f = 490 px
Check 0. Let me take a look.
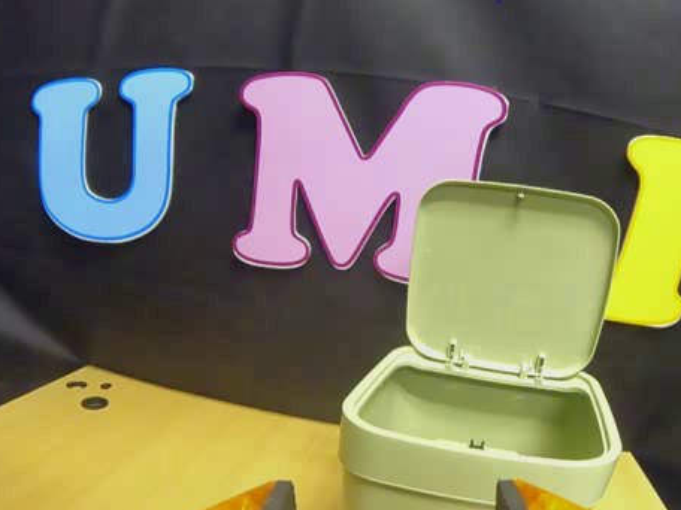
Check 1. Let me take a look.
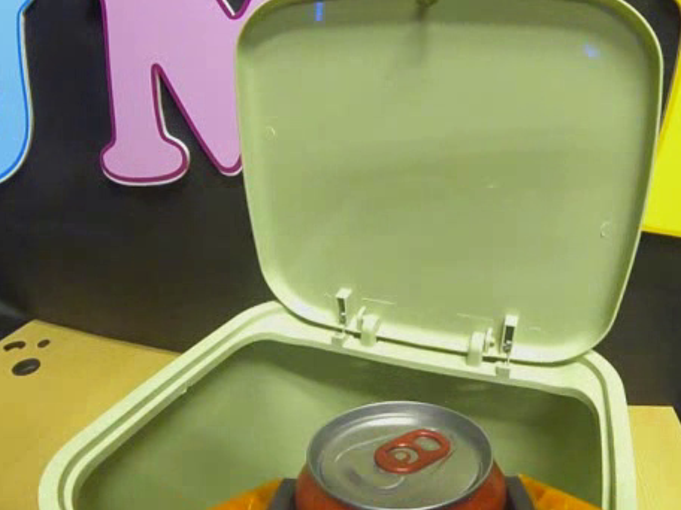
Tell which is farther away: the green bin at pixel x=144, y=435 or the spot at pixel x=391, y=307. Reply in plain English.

In this photo, of the green bin at pixel x=144, y=435 and the spot at pixel x=391, y=307, the more distant one is the spot at pixel x=391, y=307.

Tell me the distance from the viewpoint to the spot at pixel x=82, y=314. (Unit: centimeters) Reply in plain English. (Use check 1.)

The distance from the camera to the spot at pixel x=82, y=314 is 68.2 cm.

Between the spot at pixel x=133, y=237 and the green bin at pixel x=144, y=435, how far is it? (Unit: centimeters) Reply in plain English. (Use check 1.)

The real-world distance between the green bin at pixel x=144, y=435 and the spot at pixel x=133, y=237 is approximately 40.0 cm.

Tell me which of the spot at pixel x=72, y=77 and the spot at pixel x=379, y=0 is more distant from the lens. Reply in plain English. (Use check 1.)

In terms of distance to the camera, between the spot at pixel x=72, y=77 and the spot at pixel x=379, y=0 the larger belongs to the spot at pixel x=72, y=77.

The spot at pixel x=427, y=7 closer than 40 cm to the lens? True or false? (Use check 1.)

True

